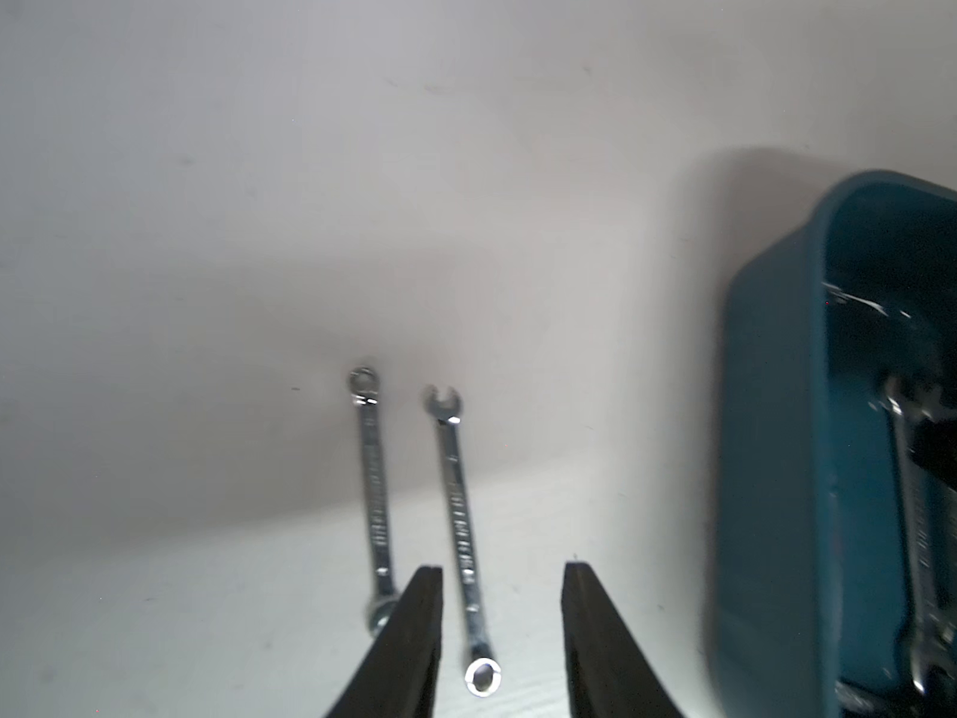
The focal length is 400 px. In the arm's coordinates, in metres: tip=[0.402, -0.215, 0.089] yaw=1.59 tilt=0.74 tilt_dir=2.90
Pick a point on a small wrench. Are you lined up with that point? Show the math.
Small wrench: pixel (460, 528)
Going straight down, the gripper lands at: (466, 528)
Gap right in the picture ~ -0.003 m
Gap up in the picture ~ 0.000 m
Picture right, in the arm's axes = (cos(yaw), sin(yaw)) = (cos(1.59), sin(1.59)) = (-0.019, 1.000)
Picture up, in the arm's axes = (-sin(yaw), cos(yaw)) = (-1.000, -0.019)
Move = gap right * picture right + gap up * picture up = -0.003 * (-0.019, 1.000) + 0.000 * (-1.000, -0.019) = (0.000, -0.003) m
Target = tip + move = (0.402, -0.215) + (0.000, -0.003) = (0.402, -0.218) m
Length of the move = sqrt(0.000**2 + (-0.003)**2) = 0.003 m
Lined up (within 0.02 m)? 0.003 < 0.02, so yes
